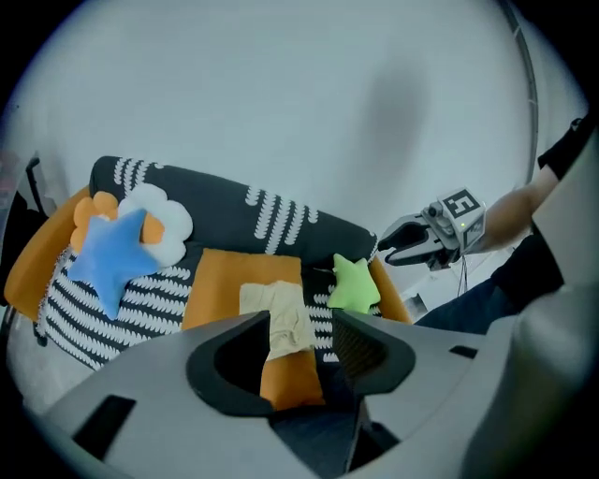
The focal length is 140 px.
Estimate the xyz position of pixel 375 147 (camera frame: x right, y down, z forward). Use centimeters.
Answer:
(29.6, -36.3, 45.9)

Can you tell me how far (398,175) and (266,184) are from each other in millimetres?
592

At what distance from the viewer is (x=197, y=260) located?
0.497 meters

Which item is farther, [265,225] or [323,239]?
[323,239]

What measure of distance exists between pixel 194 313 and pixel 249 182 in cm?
48.5

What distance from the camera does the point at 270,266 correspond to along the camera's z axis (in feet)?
1.735

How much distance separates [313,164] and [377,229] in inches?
20.64

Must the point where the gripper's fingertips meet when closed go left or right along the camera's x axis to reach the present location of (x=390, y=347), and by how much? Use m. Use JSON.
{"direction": "right", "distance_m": 0.029}

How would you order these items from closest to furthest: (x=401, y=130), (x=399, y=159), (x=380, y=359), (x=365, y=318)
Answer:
(x=380, y=359), (x=365, y=318), (x=401, y=130), (x=399, y=159)

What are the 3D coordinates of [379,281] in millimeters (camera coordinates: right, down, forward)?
(446, 234, 720)

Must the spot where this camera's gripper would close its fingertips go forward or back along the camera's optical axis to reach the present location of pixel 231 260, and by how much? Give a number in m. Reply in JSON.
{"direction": "forward", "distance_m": 0.375}

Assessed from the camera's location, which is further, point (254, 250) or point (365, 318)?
point (254, 250)

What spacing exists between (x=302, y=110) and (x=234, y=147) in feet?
0.857

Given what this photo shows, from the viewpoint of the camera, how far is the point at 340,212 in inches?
25.87

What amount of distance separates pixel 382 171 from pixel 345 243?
380mm

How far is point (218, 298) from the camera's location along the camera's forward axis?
1.195ft

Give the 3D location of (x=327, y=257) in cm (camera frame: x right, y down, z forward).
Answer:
(13.7, 9.2, 71.0)

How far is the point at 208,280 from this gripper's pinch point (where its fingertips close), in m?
0.414

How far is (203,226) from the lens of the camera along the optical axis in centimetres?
51.0

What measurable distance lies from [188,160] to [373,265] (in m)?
1.048

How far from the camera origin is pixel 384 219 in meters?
0.709

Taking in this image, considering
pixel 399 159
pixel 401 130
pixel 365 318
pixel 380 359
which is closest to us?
pixel 380 359

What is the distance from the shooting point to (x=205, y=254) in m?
0.471

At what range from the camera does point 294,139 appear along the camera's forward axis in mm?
428

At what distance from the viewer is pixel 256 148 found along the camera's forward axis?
433mm

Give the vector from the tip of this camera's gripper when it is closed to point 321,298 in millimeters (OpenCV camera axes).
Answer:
(89, 220, 508)

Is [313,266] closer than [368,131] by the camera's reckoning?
No
